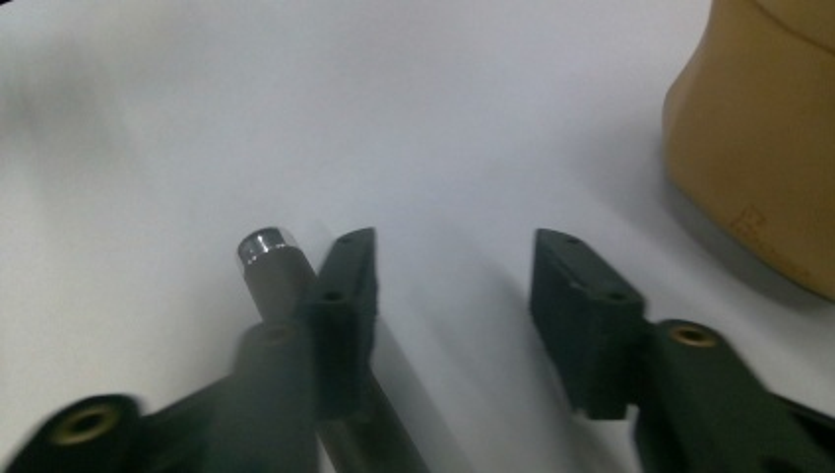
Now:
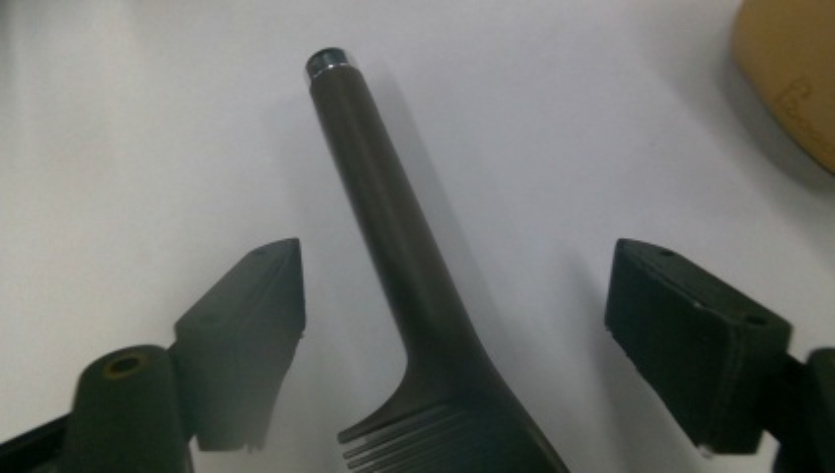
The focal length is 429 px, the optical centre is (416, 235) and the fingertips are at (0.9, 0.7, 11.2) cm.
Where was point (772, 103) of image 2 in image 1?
[727, 227]
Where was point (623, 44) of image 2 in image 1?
[562, 175]
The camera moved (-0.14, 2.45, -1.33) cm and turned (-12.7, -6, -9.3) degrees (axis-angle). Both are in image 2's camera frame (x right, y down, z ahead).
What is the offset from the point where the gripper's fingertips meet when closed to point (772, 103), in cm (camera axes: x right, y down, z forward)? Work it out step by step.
In image 1: (727, 227)
Lens distortion: small
Corrected for the turn = (727, 227) rotated by (12.7, 6, 9.3) degrees = (812, 186)
Disparity in y = 186 - 103 = 83 px
Pixels from centre = 186 - 235 = -49 px
Depth = (focal length · move down - pixels from centre · move ahead) / disparity = (429 · 2.45 - (-49) · (-1.33)) / 83 = (1051.05 - 65.17) / 83 = 985.88 / 83 = 11.9 cm
Right of the camera = (x - centre x) · depth / focal length = (772 - 416) · 11.9 / 429 = 9.9 cm
Down from the camera = (y - centre y) · depth / focal length = (103 - 235) · 11.9 / 429 = -3.7 cm
From the fingertips = (right, down, depth) - fingertips = (9.9, -3.7, 11.9) - (0.9, 0.7, 11.2) = (9.0, -4.4, 0.7) cm
Would closing now pinch that exact spot? no
